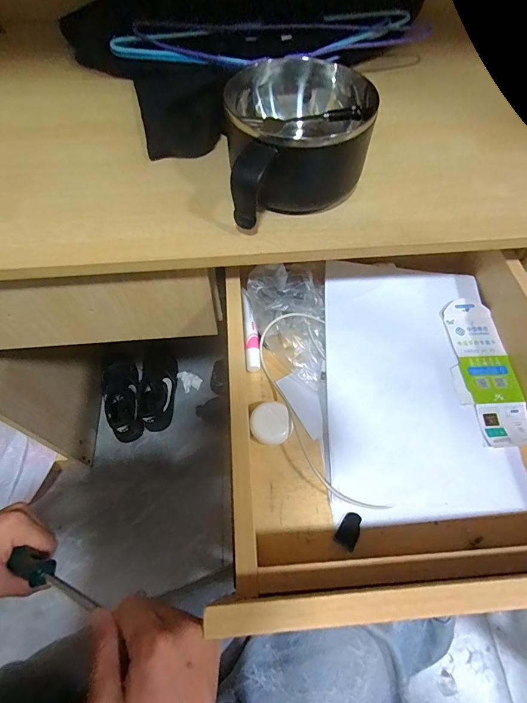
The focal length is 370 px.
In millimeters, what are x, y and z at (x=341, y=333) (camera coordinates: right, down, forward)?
(97, -23, 453)

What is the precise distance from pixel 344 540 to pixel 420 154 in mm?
444

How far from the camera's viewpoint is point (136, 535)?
2.951 feet

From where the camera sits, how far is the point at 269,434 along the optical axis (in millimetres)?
400

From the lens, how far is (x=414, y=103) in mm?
504

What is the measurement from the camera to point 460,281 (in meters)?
0.49

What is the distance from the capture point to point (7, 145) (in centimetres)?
43.7

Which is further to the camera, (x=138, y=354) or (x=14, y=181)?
(x=138, y=354)

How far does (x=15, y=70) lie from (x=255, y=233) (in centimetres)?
51.3

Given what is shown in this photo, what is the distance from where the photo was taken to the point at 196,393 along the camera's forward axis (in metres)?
1.08

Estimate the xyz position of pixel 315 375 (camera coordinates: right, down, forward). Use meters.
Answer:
(0.064, 0.029, 0.444)

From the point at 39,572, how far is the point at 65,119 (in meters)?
0.53

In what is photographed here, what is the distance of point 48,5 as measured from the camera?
2.074 feet

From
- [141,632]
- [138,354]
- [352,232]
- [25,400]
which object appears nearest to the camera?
[141,632]

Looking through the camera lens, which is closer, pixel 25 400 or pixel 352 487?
pixel 352 487

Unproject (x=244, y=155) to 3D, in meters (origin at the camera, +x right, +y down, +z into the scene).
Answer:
(-0.017, -0.176, 0.328)

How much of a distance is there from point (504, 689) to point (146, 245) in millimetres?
1078

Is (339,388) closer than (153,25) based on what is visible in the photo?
Yes

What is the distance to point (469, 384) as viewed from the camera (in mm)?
428

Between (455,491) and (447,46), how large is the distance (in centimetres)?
69.8

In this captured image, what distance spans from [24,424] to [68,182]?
482mm

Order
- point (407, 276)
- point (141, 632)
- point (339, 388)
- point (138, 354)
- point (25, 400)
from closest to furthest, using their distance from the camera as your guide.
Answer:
point (141, 632)
point (339, 388)
point (407, 276)
point (25, 400)
point (138, 354)

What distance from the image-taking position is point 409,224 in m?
0.38
